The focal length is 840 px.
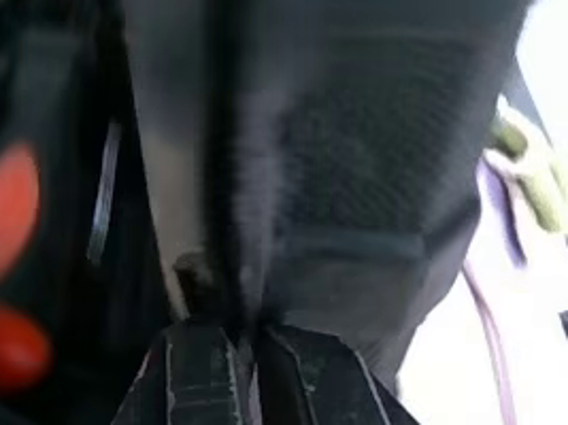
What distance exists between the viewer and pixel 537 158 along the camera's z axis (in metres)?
0.589

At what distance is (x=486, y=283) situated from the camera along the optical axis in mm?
542

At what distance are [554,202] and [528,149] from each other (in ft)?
0.339

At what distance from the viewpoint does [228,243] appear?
0.096 meters

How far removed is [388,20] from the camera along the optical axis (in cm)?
9.0

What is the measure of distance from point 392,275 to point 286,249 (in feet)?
0.046

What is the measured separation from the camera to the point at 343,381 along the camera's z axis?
0.290ft

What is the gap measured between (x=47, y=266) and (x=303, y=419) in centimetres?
8.0

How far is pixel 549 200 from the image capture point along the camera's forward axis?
0.653 m

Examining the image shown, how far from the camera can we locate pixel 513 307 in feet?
1.924

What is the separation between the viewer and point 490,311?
52.2 cm

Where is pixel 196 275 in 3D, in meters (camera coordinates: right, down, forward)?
(-0.011, 0.008, 0.103)

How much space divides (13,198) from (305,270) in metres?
0.069

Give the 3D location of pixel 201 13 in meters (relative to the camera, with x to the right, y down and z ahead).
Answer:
(-0.009, -0.020, 0.090)

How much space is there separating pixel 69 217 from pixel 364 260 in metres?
0.072

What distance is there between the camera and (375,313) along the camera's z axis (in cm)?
10.7

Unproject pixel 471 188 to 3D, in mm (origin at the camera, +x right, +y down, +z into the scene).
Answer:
(22, -3, 102)
